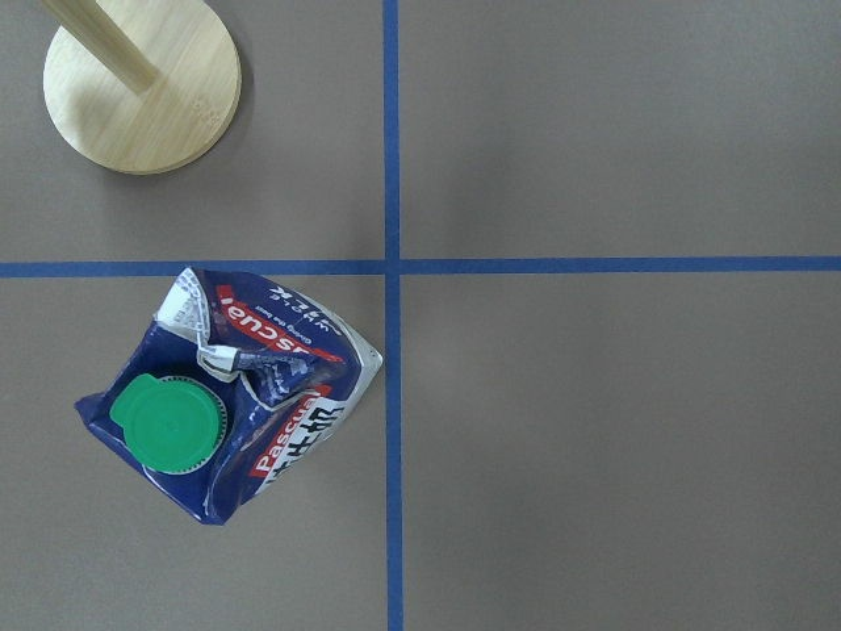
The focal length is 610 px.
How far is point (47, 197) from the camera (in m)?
0.408
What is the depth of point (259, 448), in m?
0.249
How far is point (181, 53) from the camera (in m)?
0.400
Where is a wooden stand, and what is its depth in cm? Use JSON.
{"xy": [141, 72], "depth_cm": 38.3}
